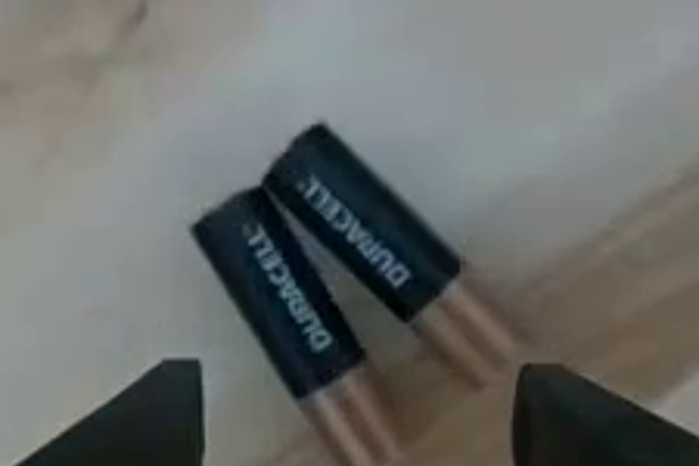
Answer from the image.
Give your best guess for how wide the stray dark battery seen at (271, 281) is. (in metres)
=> About 0.013 metres.
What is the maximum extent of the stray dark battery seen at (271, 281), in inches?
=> Around 1.9 inches long.
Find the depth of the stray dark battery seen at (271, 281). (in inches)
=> Looks like 6.2 inches.
